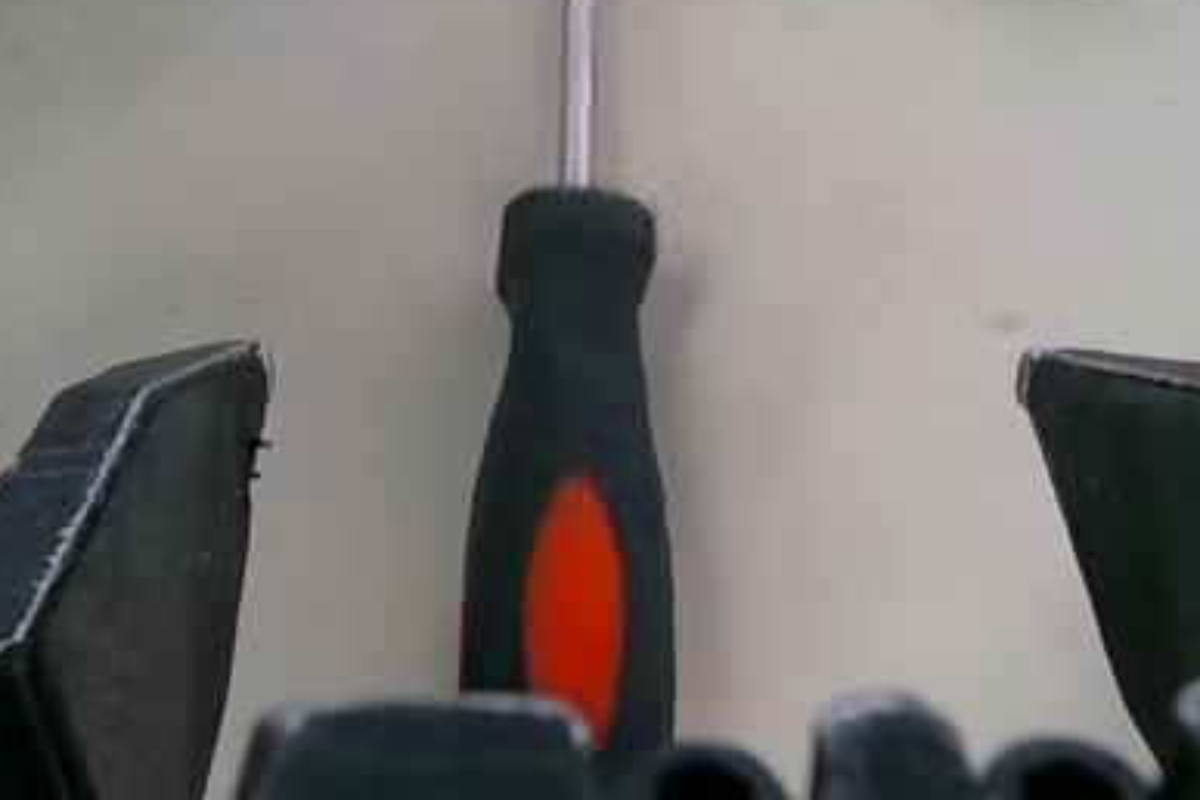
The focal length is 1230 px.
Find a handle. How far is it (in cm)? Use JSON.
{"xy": [581, 510], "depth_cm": 14.3}
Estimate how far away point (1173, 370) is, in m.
0.085
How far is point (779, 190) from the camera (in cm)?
19.2
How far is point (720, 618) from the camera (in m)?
0.155
